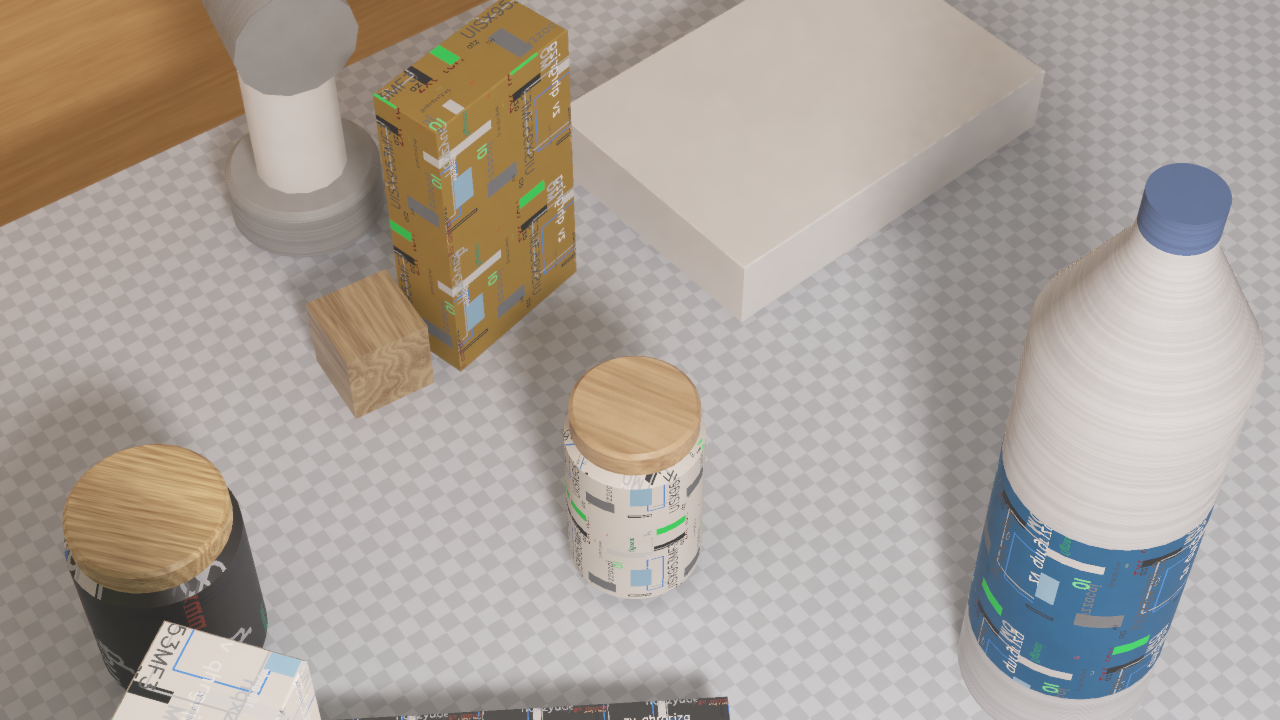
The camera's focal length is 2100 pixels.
What is the true 3D distance from the box at (481,177) to the cube at (371,343)? I need it in m. No need to be exact.
0.10 m
What's the straight distance from pixel (457,682) over to the jar at (159,553)? I need it in m. No need to be exact.
0.16 m
Does the camera see pixel (282,696) at a greater distance than the jar at (159,553)?
No
What distance separates the cube at (371,343) from the camera? I need it in m. No need to be exact.
1.03 m
Which is further off, pixel (601,156) or pixel (457,682)?
Pixel (601,156)
Along the viewing direction, how far away is the box at (481,177)? I need it in m. No need to be exact.
1.00 m
